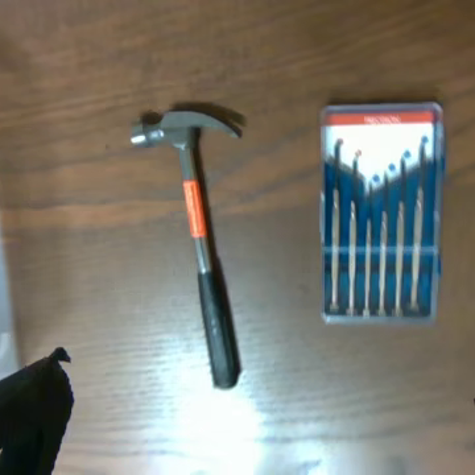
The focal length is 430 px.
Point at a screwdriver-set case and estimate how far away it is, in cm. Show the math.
Location: (381, 139)
Opposite edges: (382, 104), (382, 322)
Size in the image = 322 - 104 = 218 px
True size ≈ 13.3 cm
Depth = focal length · true size / size in the image = 430 · 13.3 / 218 = 26.2 cm
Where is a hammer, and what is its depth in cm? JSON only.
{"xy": [178, 126], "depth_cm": 26.0}
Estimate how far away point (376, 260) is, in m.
0.266
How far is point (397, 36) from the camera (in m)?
0.254
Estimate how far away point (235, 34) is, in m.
0.263
